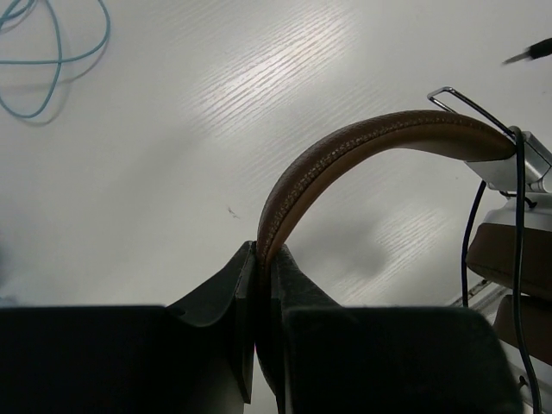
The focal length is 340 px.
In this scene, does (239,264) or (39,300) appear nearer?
(239,264)

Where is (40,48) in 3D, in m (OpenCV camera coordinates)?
(-0.196, -0.135, 0.276)

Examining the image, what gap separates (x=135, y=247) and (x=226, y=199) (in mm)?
88

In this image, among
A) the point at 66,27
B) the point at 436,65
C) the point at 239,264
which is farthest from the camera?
the point at 436,65

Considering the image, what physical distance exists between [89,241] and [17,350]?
28.8 centimetres

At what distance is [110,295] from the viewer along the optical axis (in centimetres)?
28.9

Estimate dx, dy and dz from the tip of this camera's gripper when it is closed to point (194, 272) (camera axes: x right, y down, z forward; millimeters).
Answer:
(-68, 37, 147)

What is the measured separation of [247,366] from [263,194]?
0.216 meters

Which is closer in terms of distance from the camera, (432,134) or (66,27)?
(432,134)

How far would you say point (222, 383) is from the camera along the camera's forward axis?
64 mm

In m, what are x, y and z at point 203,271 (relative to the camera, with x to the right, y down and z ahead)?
(-0.066, 0.052, 0.297)

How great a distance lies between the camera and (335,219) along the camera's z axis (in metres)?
0.307

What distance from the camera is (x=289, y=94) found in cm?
29.9

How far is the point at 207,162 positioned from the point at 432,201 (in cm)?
21.1

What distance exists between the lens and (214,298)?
3.31 inches

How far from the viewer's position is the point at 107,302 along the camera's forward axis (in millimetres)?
289

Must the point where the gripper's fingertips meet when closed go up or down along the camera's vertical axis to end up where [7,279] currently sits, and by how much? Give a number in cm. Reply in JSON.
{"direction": "down", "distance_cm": 4.1}

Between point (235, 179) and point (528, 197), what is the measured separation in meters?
0.212

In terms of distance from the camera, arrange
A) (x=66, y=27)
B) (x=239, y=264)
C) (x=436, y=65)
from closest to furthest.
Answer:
1. (x=239, y=264)
2. (x=66, y=27)
3. (x=436, y=65)

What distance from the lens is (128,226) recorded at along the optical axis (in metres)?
0.289

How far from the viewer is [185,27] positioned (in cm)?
28.8

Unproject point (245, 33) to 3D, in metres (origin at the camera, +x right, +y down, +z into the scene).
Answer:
(-0.029, -0.156, 0.293)

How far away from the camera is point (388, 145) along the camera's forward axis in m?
0.121

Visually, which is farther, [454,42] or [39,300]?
[454,42]

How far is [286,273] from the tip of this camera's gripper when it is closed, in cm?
4.7

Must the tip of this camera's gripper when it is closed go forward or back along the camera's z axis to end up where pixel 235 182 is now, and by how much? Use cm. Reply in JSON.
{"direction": "forward", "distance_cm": 14.8}

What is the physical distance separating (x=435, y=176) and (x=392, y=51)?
0.122 meters
